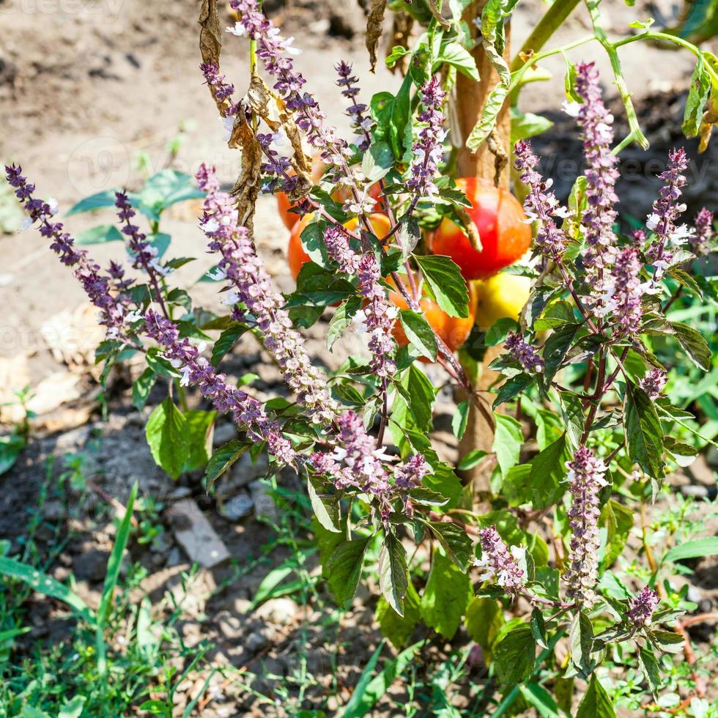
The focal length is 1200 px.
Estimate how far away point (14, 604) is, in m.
0.923
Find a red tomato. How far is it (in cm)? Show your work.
Pixel: (491, 231)
Edge pixels: (457, 264), (513, 195)
Size in the image = sqrt((513 - 457)^2 + (264 - 195)^2) = 89 px
Physical size: about 5.8 cm
Depth = focal length * physical size / size in the image = 1200 * 5.8 / 89 = 78.2 cm
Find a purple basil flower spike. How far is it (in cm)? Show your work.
Pixel: (261, 299)
Edge pixels: (197, 174), (324, 422)
Size in the image = sqrt((324 - 197)^2 + (422 - 174)^2) = 279 px
Physical size: about 14.6 cm
Depth = focal length * physical size / size in the image = 1200 * 14.6 / 279 = 62.8 cm
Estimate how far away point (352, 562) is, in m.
0.708
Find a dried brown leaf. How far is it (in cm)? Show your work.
Pixel: (284, 123)
Edge pixels: (255, 75), (309, 189)
Size in the image = sqrt((309 - 255)^2 + (189 - 75)^2) = 126 px
Physical size: about 7.0 cm
Depth = focal length * physical size / size in the image = 1200 * 7.0 / 126 = 66.7 cm
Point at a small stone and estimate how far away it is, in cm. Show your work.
Pixel: (196, 534)
Edge pixels: (175, 503), (217, 563)
Size in the image = sqrt((217 - 175)^2 + (563 - 503)^2) = 73 px
Physical size: about 5.8 cm
Depth = focal length * physical size / size in the image = 1200 * 5.8 / 73 = 95.3 cm
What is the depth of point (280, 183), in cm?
66.9
